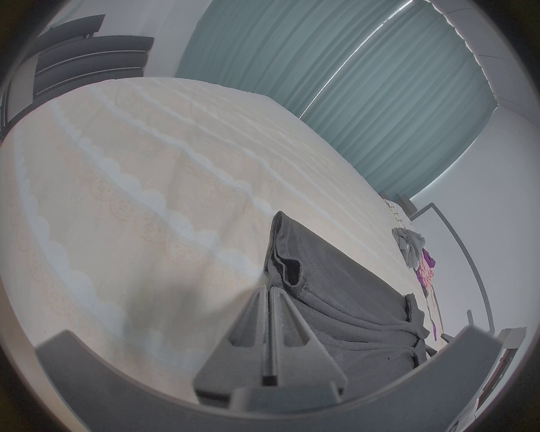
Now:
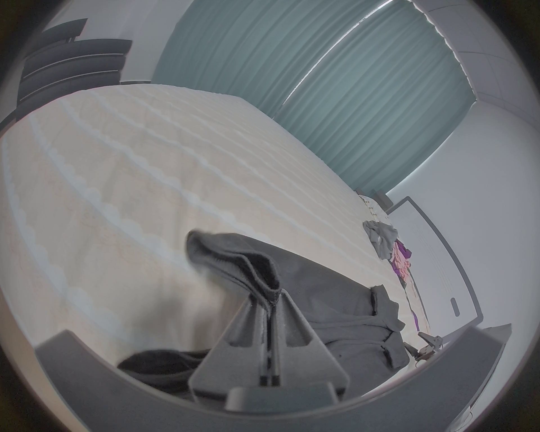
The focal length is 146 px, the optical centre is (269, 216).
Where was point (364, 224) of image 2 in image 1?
[394, 231]
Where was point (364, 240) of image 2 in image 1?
[395, 247]
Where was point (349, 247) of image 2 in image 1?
[386, 255]
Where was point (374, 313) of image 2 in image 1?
[408, 320]
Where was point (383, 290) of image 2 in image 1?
[413, 298]
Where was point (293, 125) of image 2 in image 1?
[319, 125]
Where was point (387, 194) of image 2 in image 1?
[411, 199]
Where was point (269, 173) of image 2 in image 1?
[317, 178]
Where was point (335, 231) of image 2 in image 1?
[374, 239]
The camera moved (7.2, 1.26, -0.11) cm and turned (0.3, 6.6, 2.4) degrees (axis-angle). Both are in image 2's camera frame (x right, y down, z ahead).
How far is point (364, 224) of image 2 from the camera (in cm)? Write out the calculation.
Match in image 1: (394, 231)
Lens distortion: too large to triangulate
Estimated depth ≈ 67.1 cm
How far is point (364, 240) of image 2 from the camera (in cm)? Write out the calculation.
Match in image 1: (395, 247)
Lens distortion: too large to triangulate
Estimated depth ≈ 53.6 cm
